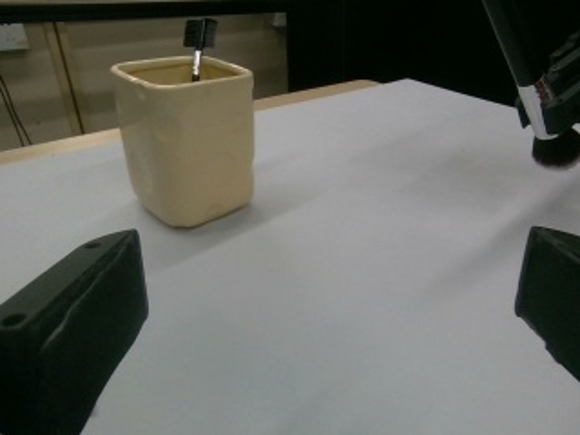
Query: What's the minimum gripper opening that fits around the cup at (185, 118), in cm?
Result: 9.3 cm
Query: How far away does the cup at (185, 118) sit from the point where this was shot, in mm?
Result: 250 mm
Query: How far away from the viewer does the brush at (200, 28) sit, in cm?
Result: 30.9 cm
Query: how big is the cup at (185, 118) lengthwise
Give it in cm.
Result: 13.5 cm
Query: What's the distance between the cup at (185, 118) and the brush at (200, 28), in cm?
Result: 10.5 cm
